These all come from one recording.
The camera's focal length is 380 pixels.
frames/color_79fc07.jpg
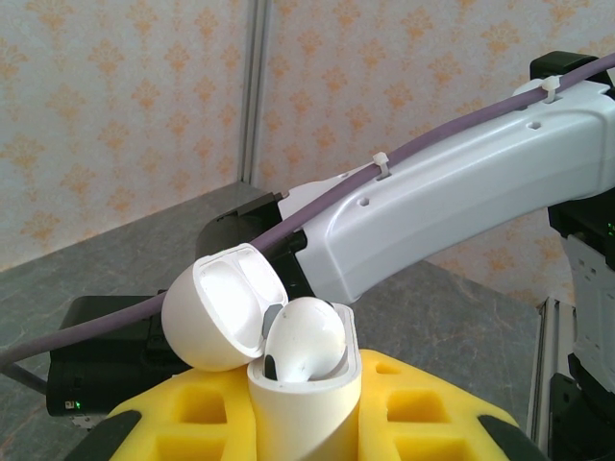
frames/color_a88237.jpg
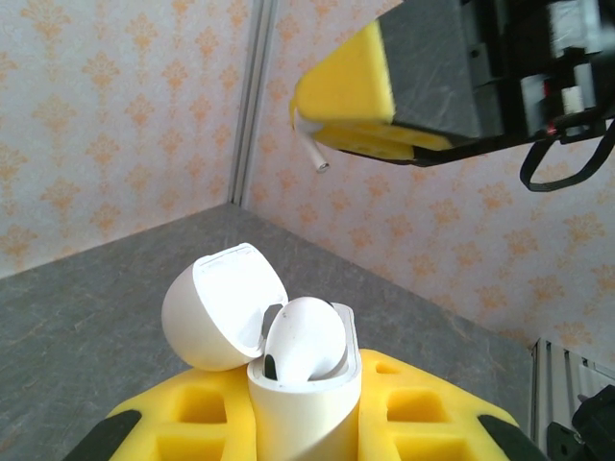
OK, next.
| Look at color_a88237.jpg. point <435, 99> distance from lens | 13.4 cm. |
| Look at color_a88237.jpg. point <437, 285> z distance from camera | 77.1 cm. |
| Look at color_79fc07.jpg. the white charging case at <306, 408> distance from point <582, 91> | 22.2 cm. |
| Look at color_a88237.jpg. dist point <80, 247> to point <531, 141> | 70.2 cm. |
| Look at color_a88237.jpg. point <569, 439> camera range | 49.2 cm. |
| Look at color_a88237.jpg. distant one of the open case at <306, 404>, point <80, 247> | Point <80, 247>. |
